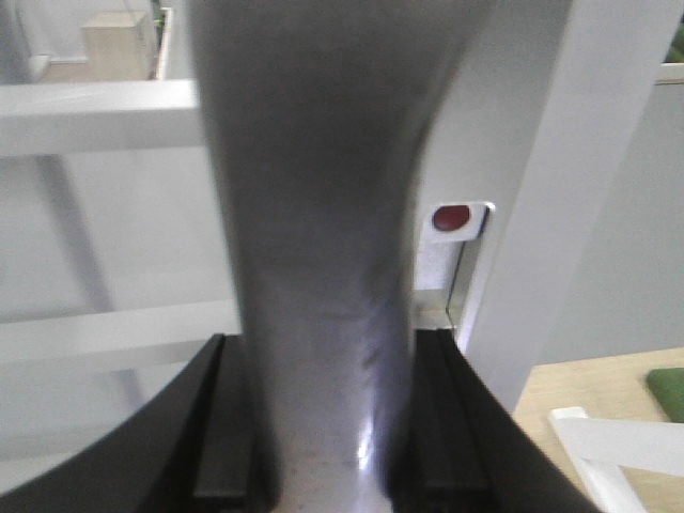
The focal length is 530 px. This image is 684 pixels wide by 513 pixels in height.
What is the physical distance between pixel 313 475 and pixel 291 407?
15 mm

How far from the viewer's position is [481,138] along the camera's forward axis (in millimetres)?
184

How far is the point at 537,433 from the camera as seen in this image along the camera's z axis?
1.098 meters

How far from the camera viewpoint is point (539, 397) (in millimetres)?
1170

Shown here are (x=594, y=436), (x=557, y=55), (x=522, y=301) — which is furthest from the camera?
(x=594, y=436)

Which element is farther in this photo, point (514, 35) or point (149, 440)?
point (514, 35)

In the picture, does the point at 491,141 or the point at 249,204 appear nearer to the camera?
the point at 249,204

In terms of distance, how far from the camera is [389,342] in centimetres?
7.7

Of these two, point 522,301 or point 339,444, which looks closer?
point 339,444

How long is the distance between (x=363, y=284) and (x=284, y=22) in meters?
0.034

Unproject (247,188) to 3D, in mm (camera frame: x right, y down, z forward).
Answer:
(-10, -5, 61)

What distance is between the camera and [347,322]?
7.3 centimetres

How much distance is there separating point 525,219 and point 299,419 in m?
0.140

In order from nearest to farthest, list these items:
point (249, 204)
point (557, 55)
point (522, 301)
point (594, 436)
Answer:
point (249, 204)
point (557, 55)
point (522, 301)
point (594, 436)

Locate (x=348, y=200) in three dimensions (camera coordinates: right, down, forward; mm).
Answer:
(2, -4, 61)

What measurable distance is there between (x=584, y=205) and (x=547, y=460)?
13.6 centimetres

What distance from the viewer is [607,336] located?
1358mm

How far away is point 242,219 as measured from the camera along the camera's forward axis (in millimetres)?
64

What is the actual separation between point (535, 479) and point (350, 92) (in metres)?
0.056

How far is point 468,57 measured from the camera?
0.166 metres

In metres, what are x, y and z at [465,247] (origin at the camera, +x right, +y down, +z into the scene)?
(0.053, 0.005, 0.214)

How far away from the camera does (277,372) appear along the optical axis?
0.077 m

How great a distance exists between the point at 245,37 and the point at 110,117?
0.125 metres
